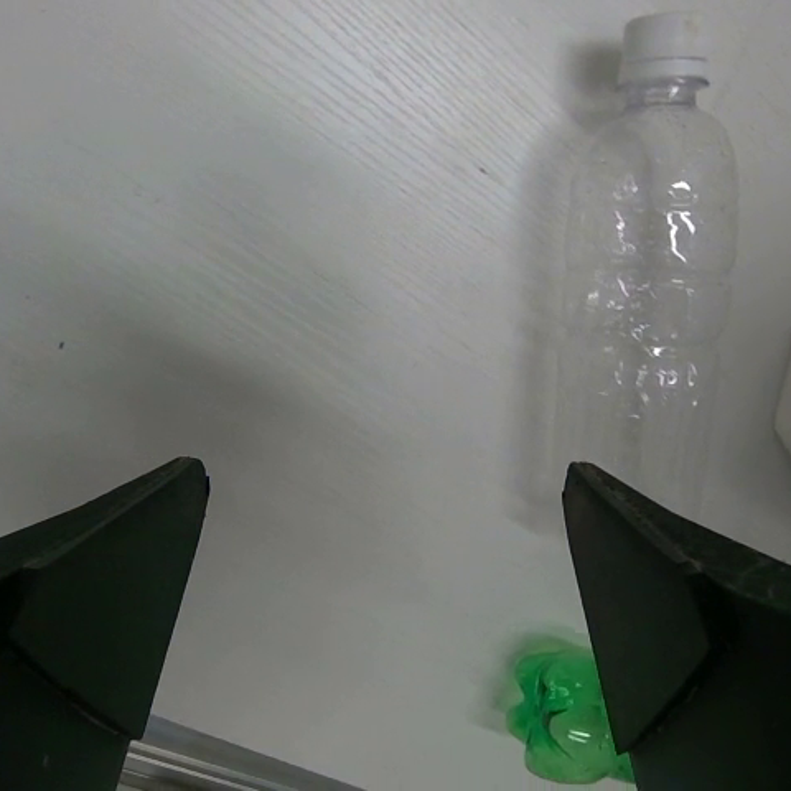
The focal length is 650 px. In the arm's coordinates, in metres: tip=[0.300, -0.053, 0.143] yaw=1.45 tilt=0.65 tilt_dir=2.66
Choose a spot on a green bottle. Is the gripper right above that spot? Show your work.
Green bottle: at (561, 716)
Spot straight below the gripper: (313, 355)
Offset right in the image ≈ 0.105 m
Offset up in the image ≈ -0.172 m
Image right, in the arm's axes = (cos(yaw), sin(yaw)) = (cos(1.45), sin(1.45)) = (0.121, 0.993)
Image up, in the arm's axes = (-sin(yaw), cos(yaw)) = (-0.993, 0.121)
Move = offset right × image right + offset up × image up = 0.105 × (0.121, 0.993) + (-0.172) × (-0.993, 0.121) = (0.184, 0.083) m
Goal = tip + move = (0.300, -0.053) + (0.184, 0.083) = (0.484, 0.030) m
Length of the move = √(0.184² + 0.083²) = 0.202 m
Lined up (within 0.02 m)? 0.202 ≥ 0.02, so no
